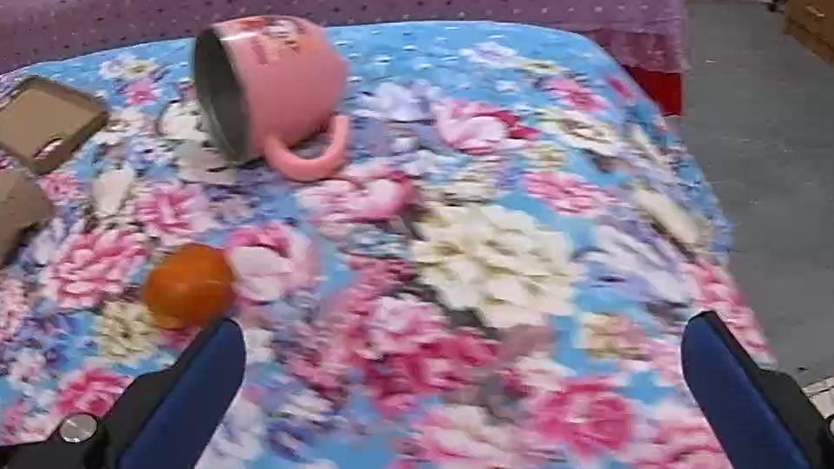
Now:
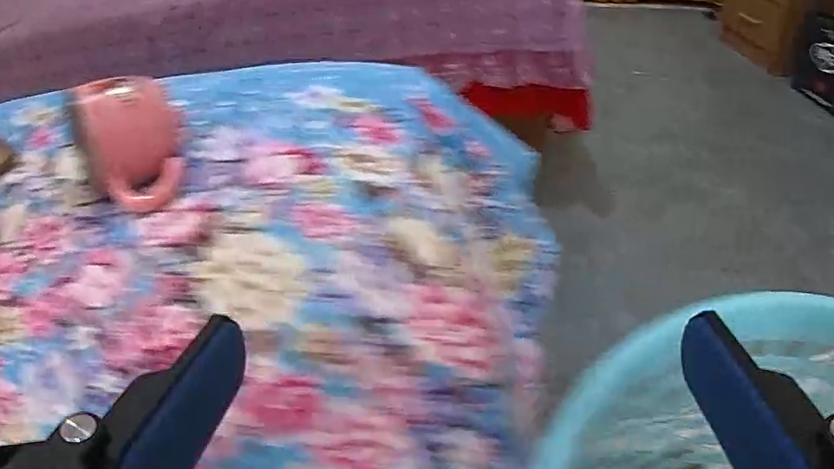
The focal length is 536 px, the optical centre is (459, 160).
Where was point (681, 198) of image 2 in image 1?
[764, 190]
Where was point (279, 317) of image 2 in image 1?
[550, 308]
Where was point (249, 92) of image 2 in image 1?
[406, 47]
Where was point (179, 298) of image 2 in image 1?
[397, 289]
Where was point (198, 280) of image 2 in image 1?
[421, 265]
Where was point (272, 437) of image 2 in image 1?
[588, 460]
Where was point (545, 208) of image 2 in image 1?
hidden
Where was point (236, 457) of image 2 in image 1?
out of view
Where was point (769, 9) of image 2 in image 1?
out of view
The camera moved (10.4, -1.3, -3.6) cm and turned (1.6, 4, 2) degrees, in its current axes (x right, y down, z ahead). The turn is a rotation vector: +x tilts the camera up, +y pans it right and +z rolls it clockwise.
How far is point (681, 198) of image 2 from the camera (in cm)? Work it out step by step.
Match in image 1: (764, 190)
Lens distortion: too large to triangulate
Estimated depth ≈ 113.4 cm
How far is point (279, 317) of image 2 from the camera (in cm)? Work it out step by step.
Match in image 1: (550, 308)
Lens distortion: too large to triangulate
Estimated depth ≈ 22.6 cm
